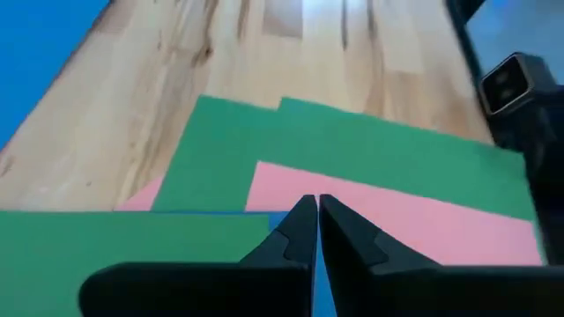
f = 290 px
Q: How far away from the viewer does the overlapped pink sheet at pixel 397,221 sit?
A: 22.4 cm from the camera.
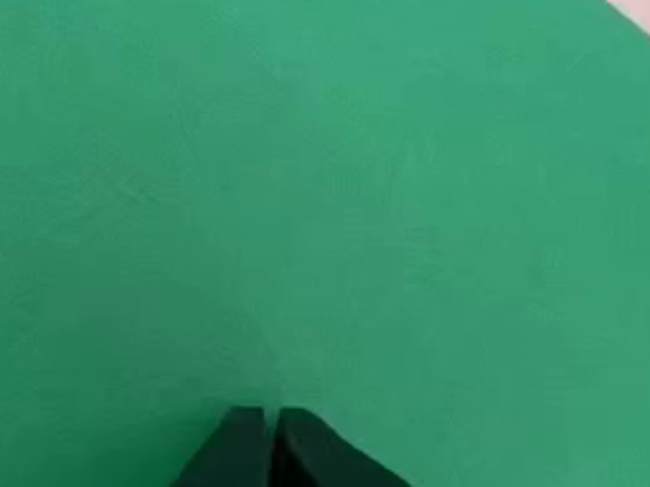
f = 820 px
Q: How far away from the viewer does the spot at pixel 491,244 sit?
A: 12.3 cm from the camera.
